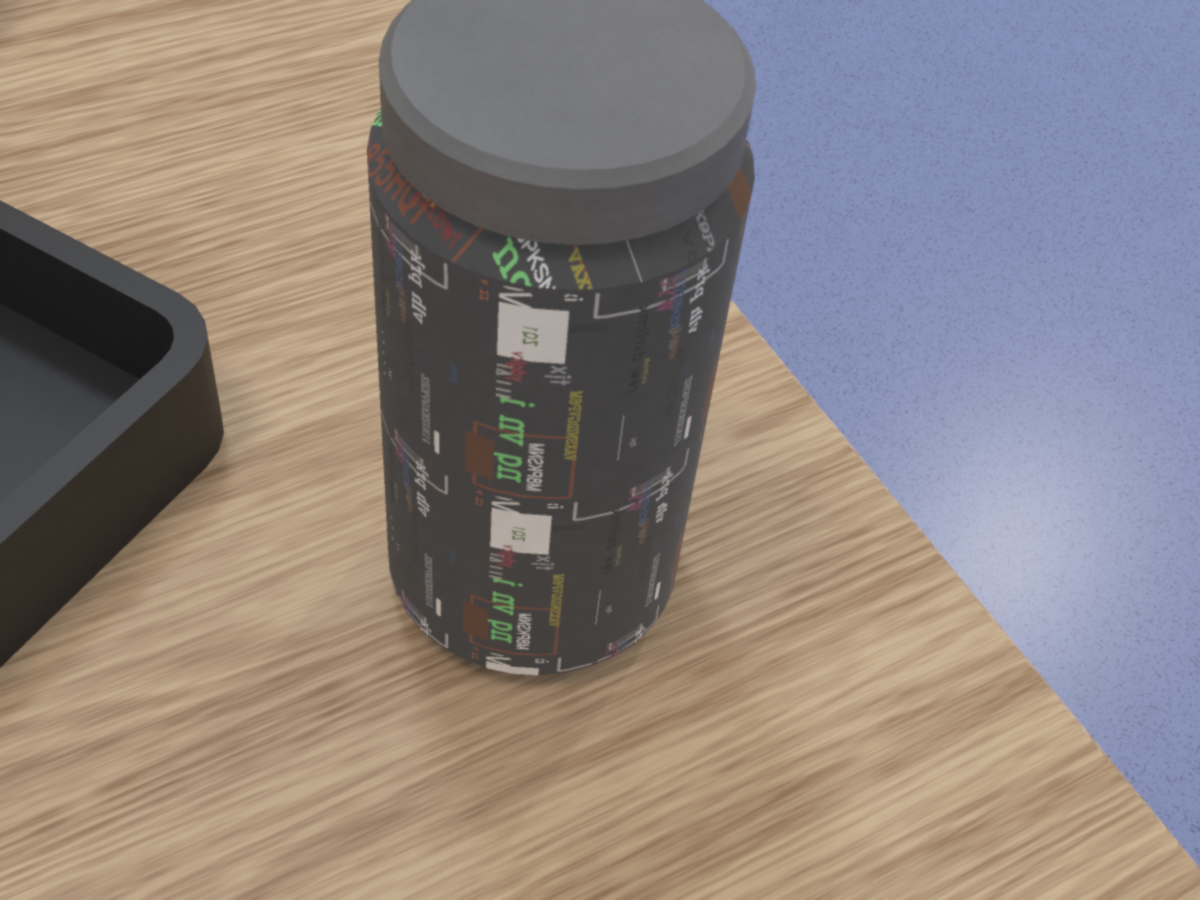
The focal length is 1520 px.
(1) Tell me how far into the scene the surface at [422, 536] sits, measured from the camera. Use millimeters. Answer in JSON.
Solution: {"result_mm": 301}
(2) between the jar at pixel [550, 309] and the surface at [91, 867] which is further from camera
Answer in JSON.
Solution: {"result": "surface at [91, 867]"}
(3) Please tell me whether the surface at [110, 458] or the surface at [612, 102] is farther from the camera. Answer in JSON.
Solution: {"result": "surface at [110, 458]"}
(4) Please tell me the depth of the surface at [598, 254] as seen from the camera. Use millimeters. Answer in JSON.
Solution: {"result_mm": 236}
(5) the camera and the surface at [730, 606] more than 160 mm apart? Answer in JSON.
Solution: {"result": true}
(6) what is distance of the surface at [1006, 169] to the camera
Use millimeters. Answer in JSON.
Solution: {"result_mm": 1442}
